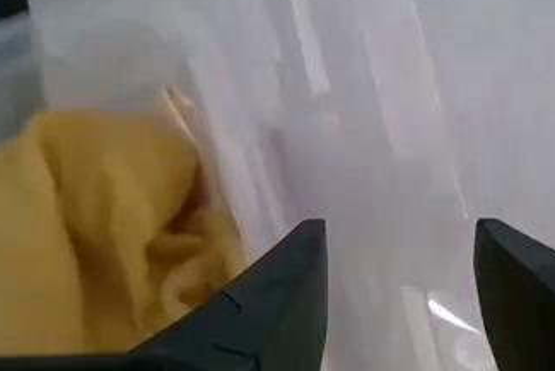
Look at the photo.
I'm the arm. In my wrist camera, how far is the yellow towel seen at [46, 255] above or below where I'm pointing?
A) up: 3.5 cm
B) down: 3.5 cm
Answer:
B)
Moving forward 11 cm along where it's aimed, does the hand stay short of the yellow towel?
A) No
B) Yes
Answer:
A)
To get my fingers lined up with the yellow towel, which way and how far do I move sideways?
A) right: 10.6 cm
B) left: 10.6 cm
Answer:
B)
